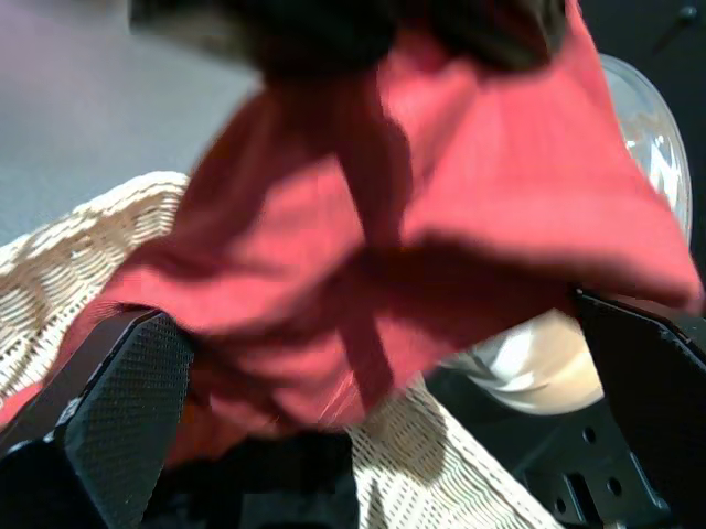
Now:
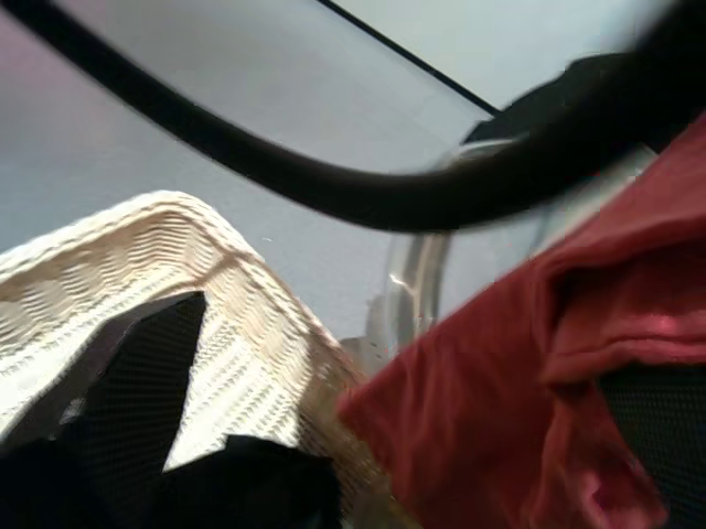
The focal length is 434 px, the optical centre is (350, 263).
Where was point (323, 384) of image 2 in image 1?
hidden
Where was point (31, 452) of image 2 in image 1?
on the gripper
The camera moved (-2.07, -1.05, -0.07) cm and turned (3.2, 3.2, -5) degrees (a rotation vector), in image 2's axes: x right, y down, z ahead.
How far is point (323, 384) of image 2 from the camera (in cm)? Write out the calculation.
Same point in image 1: hidden, so can't triangulate
Estimated depth ≈ 32.1 cm
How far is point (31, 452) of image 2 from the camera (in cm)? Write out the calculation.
Same point in image 1: it moves with the camera, so can't triangulate
Estimated depth ≈ 5.5 cm
